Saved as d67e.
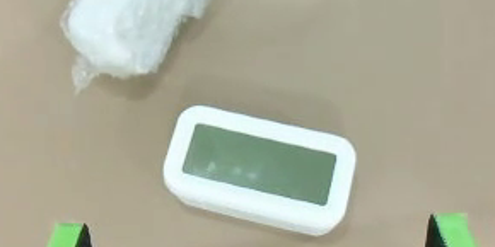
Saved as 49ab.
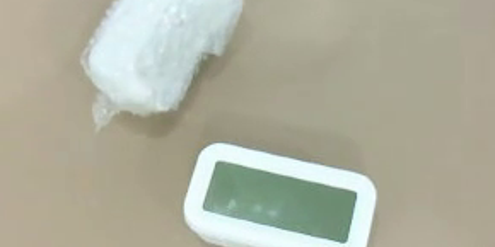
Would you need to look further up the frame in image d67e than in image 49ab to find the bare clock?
Yes.
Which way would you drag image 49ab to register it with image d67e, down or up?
Up.
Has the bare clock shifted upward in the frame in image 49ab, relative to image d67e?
No.
